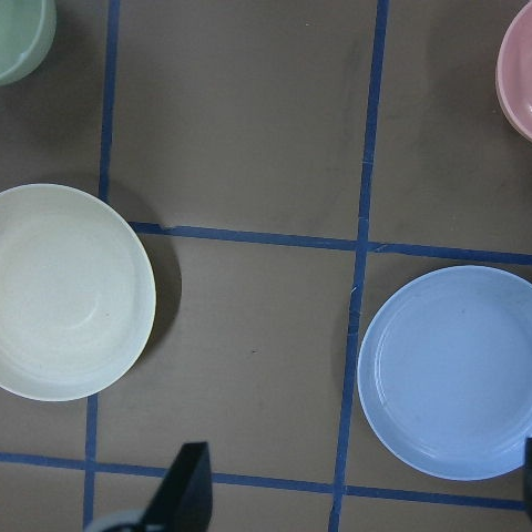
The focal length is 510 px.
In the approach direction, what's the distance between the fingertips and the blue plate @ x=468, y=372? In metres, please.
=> Along the gripper's pointing direction, the blue plate @ x=468, y=372 lies ahead of the fingertips by 0.325m.
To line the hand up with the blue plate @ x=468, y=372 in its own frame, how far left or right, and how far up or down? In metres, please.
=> The sideways and vertical offset from the gripper's axis to the blue plate @ x=468, y=372 is 0.123m to the right and 0.075m down.
